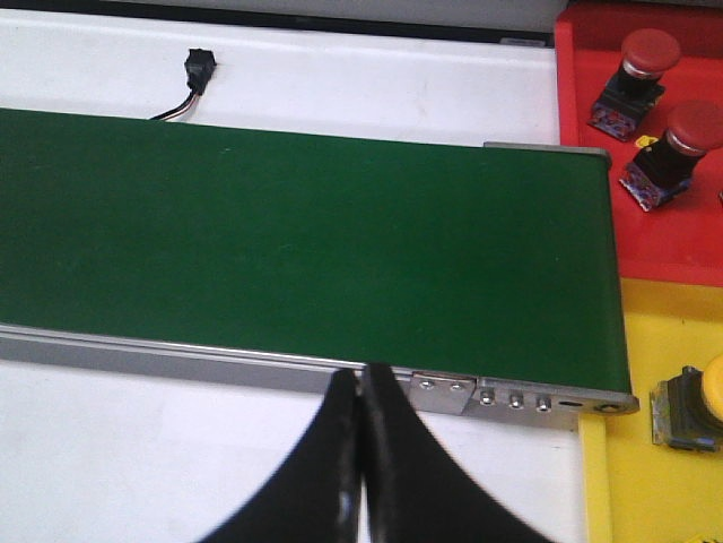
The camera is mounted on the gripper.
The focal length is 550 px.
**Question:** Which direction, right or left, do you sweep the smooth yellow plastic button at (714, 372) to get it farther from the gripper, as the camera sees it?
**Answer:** right

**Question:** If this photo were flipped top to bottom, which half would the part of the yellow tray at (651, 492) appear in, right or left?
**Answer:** right

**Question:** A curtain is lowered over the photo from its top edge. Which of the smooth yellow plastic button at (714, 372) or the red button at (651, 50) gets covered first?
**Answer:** the red button

